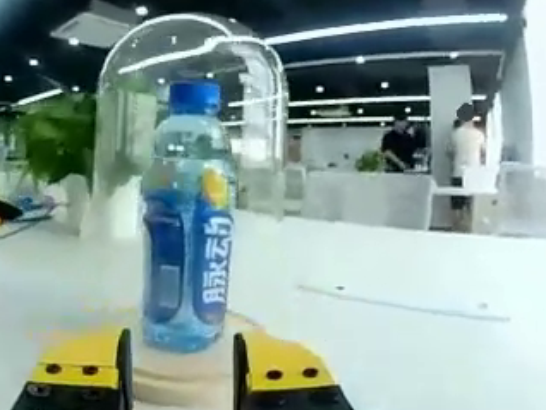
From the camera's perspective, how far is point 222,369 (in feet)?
0.81

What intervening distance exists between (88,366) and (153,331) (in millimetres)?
200

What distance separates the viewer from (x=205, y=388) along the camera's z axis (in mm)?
221

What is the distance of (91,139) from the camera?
1.905ft

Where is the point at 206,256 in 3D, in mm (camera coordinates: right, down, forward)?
(-46, 37, 257)

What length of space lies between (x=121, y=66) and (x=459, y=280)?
54.8cm

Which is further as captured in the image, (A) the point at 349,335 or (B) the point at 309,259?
(B) the point at 309,259

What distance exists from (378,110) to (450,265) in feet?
16.93

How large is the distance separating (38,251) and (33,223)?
0.850 feet

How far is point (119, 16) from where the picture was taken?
128.05 inches

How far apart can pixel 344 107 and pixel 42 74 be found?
4651 mm

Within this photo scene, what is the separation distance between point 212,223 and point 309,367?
0.574ft

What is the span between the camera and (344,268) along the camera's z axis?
59.7 cm

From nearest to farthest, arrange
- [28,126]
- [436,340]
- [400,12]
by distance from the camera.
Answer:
[436,340], [28,126], [400,12]

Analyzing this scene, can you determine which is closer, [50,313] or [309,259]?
[50,313]

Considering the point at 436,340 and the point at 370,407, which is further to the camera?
the point at 436,340

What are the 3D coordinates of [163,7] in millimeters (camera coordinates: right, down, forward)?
(-1104, -2136, 3387)

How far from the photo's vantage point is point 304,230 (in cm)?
97.5

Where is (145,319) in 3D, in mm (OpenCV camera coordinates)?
(-98, 95, 270)

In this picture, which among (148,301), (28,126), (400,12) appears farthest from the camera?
(400,12)

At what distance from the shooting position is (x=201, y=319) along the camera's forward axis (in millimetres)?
263

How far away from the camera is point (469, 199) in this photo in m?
2.73

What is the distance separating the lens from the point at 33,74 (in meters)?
4.31
